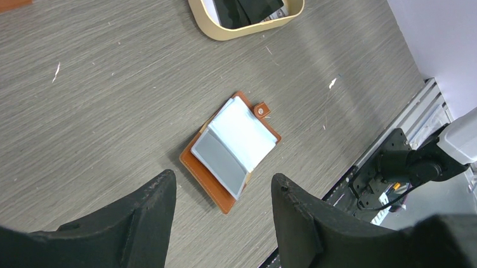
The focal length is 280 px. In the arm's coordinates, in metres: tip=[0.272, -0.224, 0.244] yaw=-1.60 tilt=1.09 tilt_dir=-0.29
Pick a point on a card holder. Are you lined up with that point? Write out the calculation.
Card holder: pixel (202, 178)
Spot straight below the gripper: (146, 180)
Offset right in the image ≈ 0.062 m
Offset up in the image ≈ 0.002 m
Image right, in the arm's axes = (cos(yaw), sin(yaw)) = (cos(-1.60), sin(-1.60)) = (-0.029, -1.000)
Image up, in the arm's axes = (-sin(yaw), cos(yaw)) = (1.000, -0.029)
Move = offset right * image right + offset up * image up = 0.062 * (-0.029, -1.000) + 0.002 * (1.000, -0.029) = (0.000, -0.062) m
Goal = tip + move = (0.272, -0.224) + (0.000, -0.062) = (0.272, -0.286) m
Length of the move = sqrt(0.000^2 + (-0.062)^2) = 0.062 m
Lined up (within 0.02 m)? 0.062 >= 0.02, so no
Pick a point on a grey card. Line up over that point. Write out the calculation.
Grey card: pixel (221, 161)
Spot straight below the gripper: (146, 180)
Offset right in the image ≈ 0.093 m
Offset up in the image ≈ 0.026 m
Image right, in the arm's axes = (cos(yaw), sin(yaw)) = (cos(-1.60), sin(-1.60)) = (-0.029, -1.000)
Image up, in the arm's axes = (-sin(yaw), cos(yaw)) = (1.000, -0.029)
Move = offset right * image right + offset up * image up = 0.093 * (-0.029, -1.000) + 0.026 * (1.000, -0.029) = (0.023, -0.094) m
Goal = tip + move = (0.272, -0.224) + (0.023, -0.094) = (0.295, -0.318) m
Length of the move = sqrt(0.023^2 + (-0.094)^2) = 0.097 m
Already lined up (within 0.02 m)? 0.097 >= 0.02, so no
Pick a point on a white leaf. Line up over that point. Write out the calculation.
White leaf: pixel (247, 131)
Spot straight below the gripper: (146, 180)
Offset right in the image ≈ 0.142 m
Offset up in the image ≈ 0.074 m
Image right, in the arm's axes = (cos(yaw), sin(yaw)) = (cos(-1.60), sin(-1.60)) = (-0.029, -1.000)
Image up, in the arm's axes = (-sin(yaw), cos(yaw)) = (1.000, -0.029)
Move = offset right * image right + offset up * image up = 0.142 * (-0.029, -1.000) + 0.074 * (1.000, -0.029) = (0.070, -0.144) m
Goal = tip + move = (0.272, -0.224) + (0.070, -0.144) = (0.342, -0.368) m
Length of the move = sqrt(0.070^2 + (-0.144)^2) = 0.160 m
Already lined up (within 0.02 m)? 0.160 >= 0.02, so no
